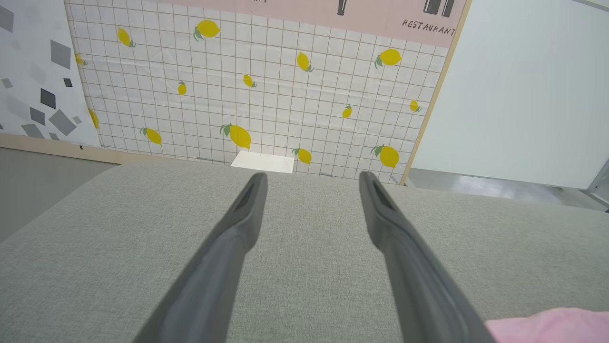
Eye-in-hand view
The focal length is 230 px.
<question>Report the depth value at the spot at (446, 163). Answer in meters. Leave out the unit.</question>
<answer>1.098</answer>
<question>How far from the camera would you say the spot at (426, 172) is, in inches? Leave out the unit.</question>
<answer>45.0</answer>
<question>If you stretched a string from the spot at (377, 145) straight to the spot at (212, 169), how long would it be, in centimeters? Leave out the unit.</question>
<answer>66.3</answer>
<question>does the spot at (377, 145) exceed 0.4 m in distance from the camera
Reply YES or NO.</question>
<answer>YES</answer>
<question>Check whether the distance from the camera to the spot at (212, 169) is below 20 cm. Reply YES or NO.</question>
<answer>NO</answer>
